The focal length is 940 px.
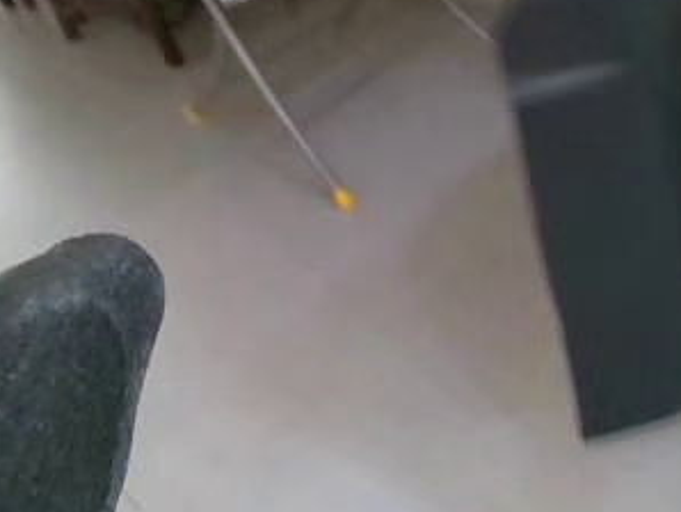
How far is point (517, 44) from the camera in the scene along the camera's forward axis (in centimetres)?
54.2

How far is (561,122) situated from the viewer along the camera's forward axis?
1.887 ft

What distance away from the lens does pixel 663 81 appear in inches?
22.88

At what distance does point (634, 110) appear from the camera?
583 millimetres

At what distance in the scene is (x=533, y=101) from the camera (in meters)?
0.564

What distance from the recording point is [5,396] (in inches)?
2.84

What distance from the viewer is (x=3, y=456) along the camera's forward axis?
0.230 feet

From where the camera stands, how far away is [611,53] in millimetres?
550
